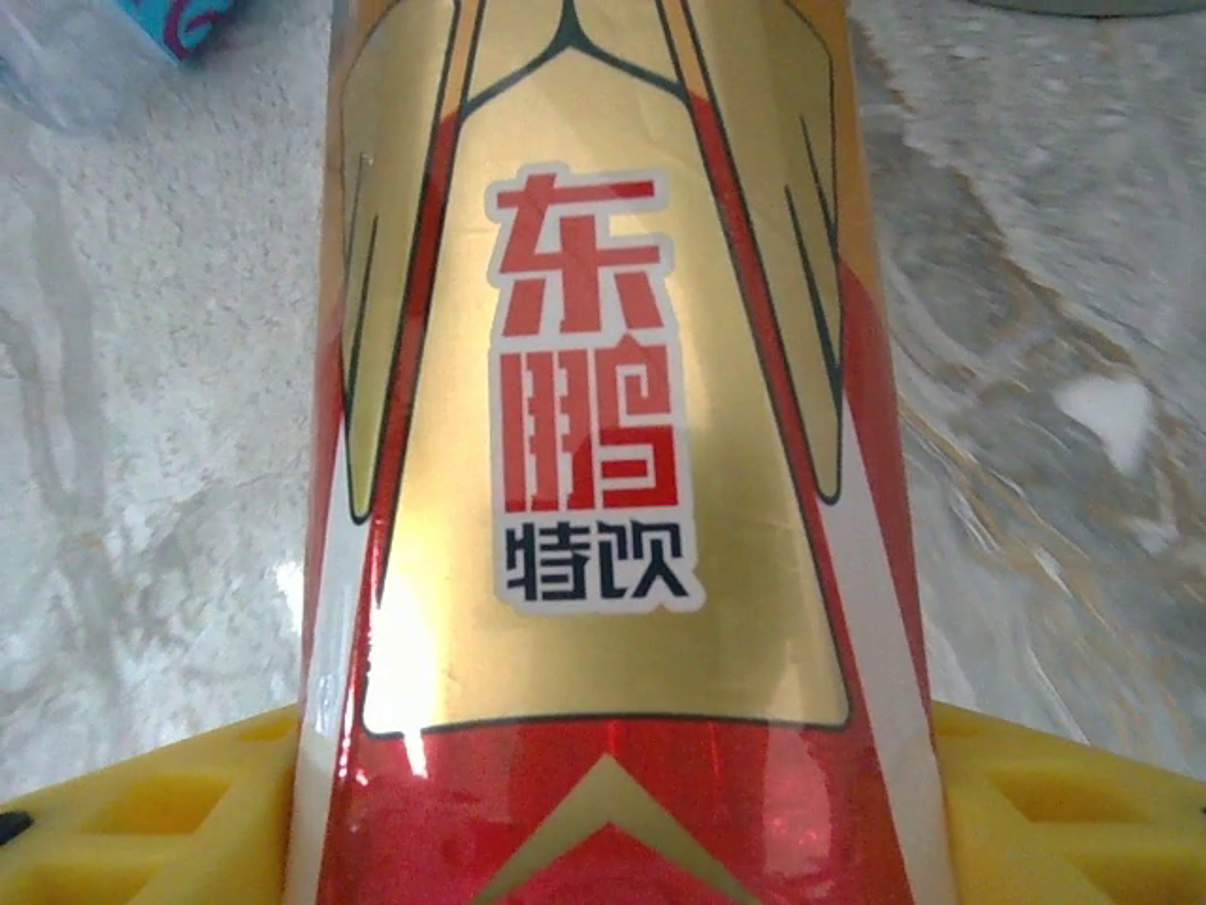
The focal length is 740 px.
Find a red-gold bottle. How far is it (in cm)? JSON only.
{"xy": [617, 668], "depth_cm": 5.6}
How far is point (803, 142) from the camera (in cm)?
7.0
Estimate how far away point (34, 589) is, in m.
0.194
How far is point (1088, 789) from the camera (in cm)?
7.0
